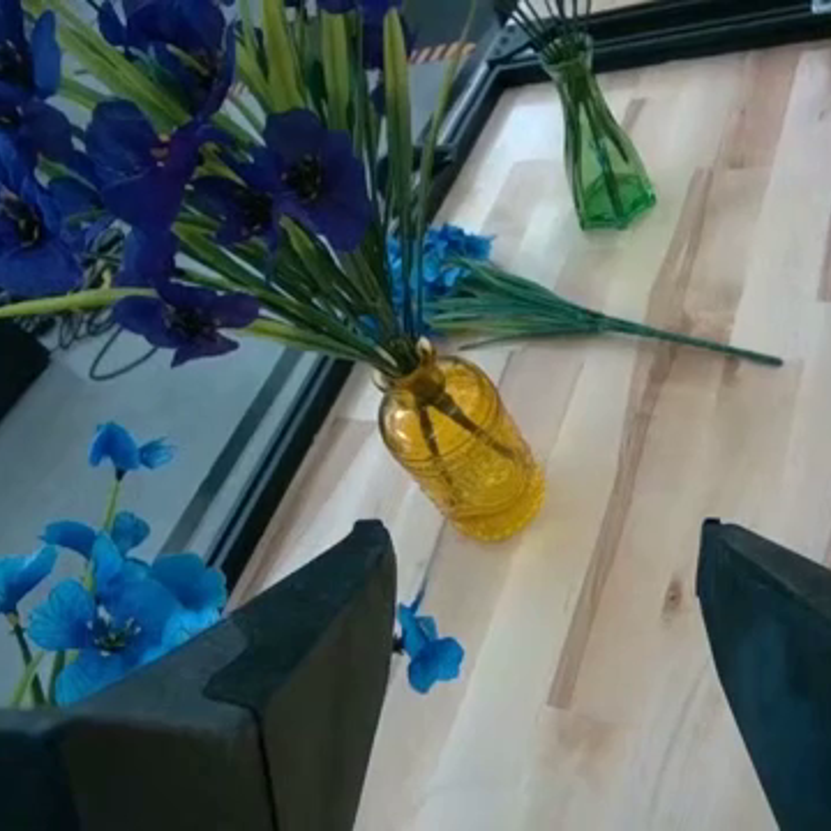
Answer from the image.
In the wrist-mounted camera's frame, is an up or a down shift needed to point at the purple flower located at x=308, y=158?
up
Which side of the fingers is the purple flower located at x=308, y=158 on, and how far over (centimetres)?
6 to the left
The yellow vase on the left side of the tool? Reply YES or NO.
YES
